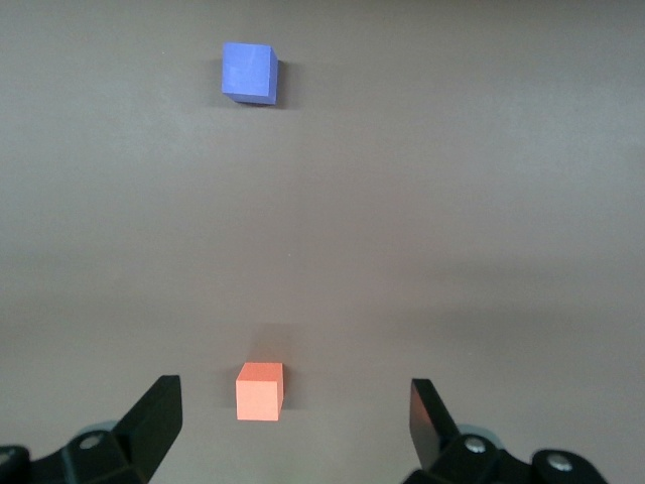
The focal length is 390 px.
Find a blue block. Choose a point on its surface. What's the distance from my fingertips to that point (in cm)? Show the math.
Where the fingertips would meet: pixel (299, 385), depth ≈ 16.4 cm
Blue block: pixel (249, 65), depth ≈ 48.2 cm
Ahead = object depth - fingertip depth = 48.2 - 16.4 = 31.8 cm
Right of the fingertips ≈ -8.3 cm
Down from the fingertips ≈ -28.2 cm
Straight-line distance = √(ahead² + right² + down²) = √(31.8² + (-8.3)² + (-28.2)²) = 43.3 cm
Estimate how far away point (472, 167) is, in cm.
55.6
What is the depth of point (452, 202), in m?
0.56
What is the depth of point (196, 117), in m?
0.55
